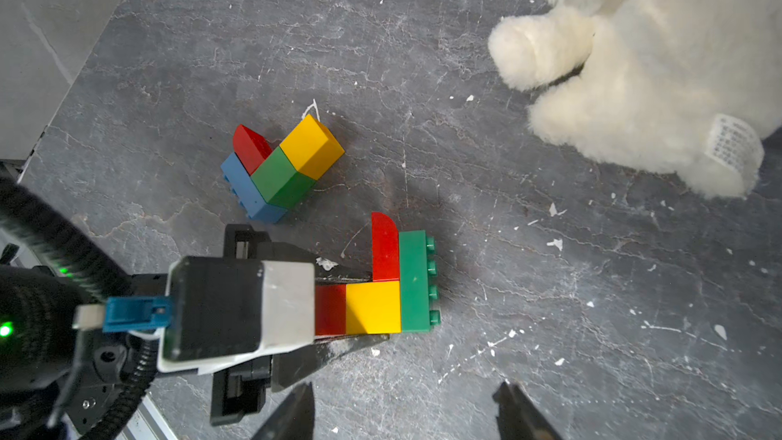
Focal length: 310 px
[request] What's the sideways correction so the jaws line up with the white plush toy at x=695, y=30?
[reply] Right by 113 mm.
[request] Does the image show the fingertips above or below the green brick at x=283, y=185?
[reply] Below.
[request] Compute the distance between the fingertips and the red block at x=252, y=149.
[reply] About 261 mm.
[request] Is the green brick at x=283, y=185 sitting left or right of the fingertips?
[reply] Left.
